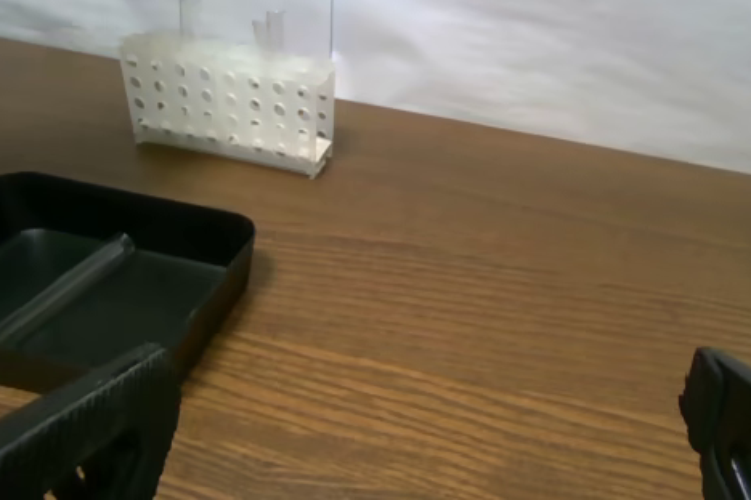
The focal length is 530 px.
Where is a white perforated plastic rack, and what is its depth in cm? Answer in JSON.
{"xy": [230, 100], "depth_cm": 46.3}
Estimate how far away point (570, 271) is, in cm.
42.0
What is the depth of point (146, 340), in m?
0.307
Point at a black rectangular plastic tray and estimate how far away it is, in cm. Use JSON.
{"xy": [12, 236], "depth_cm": 35.8}
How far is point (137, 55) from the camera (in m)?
0.457
